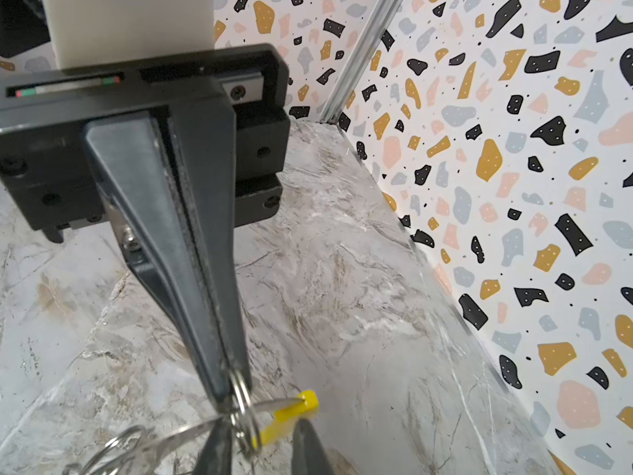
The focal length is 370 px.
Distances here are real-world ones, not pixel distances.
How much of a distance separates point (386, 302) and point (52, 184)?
0.553 m

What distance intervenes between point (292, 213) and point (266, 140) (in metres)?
0.496

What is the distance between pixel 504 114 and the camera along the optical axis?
0.639 metres

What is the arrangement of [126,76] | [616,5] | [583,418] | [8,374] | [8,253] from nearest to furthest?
[126,76] < [8,374] < [8,253] < [616,5] < [583,418]

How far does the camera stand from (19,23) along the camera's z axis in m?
0.149

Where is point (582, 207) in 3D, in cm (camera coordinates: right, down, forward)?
(36.0, -4.0, 56.9)

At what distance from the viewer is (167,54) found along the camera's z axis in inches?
4.76

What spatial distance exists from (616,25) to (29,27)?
2.151 ft

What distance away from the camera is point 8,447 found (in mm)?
284

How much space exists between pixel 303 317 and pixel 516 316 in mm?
355

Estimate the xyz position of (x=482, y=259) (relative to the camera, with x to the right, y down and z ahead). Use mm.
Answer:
(276, 34, 682)

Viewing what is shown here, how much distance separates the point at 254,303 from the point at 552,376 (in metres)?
0.455

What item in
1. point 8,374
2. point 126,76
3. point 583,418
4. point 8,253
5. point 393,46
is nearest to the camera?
point 126,76

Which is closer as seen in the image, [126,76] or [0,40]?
[126,76]

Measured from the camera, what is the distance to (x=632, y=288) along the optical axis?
0.535 meters

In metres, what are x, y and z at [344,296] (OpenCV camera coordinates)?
(0.038, 0.084, 0.579)

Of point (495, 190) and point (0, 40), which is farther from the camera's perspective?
point (495, 190)

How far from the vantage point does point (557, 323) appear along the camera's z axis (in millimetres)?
600

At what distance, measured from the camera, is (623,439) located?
1.801 feet

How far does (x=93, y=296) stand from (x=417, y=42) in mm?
718

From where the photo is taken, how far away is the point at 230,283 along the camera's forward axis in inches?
3.93

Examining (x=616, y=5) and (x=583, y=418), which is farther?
(x=583, y=418)

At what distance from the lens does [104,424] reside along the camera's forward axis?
0.329 m
